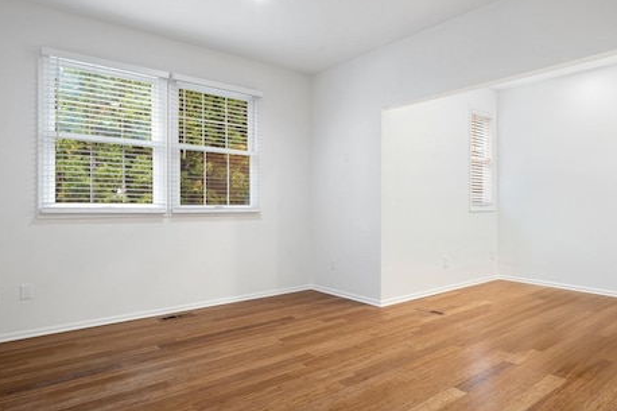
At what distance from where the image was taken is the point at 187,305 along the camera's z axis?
461 cm

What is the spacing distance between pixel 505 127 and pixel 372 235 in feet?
10.7

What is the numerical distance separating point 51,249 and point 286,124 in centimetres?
299

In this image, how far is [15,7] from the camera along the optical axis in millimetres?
3710

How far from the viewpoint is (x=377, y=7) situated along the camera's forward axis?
3.64 meters

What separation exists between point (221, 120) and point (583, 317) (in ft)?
14.9

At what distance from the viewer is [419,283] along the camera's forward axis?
5016 millimetres

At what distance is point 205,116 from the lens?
187 inches

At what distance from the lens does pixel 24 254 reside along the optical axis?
3.73 m

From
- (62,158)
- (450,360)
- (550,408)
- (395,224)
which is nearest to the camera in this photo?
(550,408)

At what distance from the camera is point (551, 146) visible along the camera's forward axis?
220 inches

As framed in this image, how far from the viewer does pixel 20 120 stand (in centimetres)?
373

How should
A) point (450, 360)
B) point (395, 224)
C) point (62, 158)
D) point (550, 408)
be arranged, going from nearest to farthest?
point (550, 408) → point (450, 360) → point (62, 158) → point (395, 224)

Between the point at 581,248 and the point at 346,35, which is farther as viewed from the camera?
the point at 581,248

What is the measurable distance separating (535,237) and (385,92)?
10.9ft

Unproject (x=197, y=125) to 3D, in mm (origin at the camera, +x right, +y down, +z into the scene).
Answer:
(-1263, -916, 4708)

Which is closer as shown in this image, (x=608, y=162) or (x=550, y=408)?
(x=550, y=408)

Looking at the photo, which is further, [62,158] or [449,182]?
[449,182]

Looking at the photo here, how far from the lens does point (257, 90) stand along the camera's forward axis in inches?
202

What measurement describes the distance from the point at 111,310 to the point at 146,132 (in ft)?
6.05

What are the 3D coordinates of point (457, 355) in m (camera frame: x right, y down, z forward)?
(1.16, 1.15, 3.01)

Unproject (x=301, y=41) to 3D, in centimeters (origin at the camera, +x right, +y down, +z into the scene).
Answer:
(-7, -183, 445)

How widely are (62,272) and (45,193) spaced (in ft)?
2.45
